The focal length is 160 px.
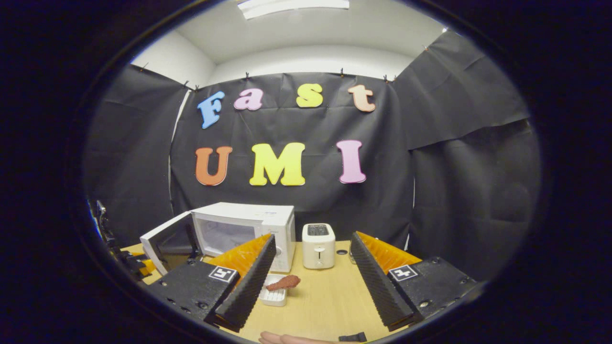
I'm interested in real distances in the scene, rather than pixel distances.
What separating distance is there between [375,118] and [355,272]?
1.078 metres

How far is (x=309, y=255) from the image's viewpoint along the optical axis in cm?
50.8

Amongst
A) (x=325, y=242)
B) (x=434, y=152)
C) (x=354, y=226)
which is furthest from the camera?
(x=354, y=226)

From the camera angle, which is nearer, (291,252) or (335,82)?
(291,252)

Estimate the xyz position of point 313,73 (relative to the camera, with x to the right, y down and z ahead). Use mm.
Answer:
(50, -984, 1040)

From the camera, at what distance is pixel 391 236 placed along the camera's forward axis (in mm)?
910

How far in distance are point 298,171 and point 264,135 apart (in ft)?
1.223

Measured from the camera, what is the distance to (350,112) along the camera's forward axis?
994 mm

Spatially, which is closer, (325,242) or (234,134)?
(325,242)

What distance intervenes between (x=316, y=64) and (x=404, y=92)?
0.867 meters

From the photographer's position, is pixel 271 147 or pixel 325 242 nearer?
pixel 325 242

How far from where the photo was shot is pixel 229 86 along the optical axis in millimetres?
978

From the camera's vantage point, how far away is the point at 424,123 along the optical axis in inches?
28.88

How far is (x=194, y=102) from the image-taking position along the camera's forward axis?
0.944 meters

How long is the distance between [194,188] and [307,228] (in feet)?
2.917

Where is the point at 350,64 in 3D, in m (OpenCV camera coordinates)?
(0.419, -1.236, 1.090)

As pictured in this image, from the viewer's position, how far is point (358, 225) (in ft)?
3.067

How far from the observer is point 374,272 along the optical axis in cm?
7.3

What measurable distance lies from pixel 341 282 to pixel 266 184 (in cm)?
77.1

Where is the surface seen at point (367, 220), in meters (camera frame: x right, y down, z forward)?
(0.397, 0.339, 0.933)

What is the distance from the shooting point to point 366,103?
1.001m

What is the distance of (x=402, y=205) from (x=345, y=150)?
60.1cm

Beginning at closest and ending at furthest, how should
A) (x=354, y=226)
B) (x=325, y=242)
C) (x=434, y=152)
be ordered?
(x=325, y=242)
(x=434, y=152)
(x=354, y=226)
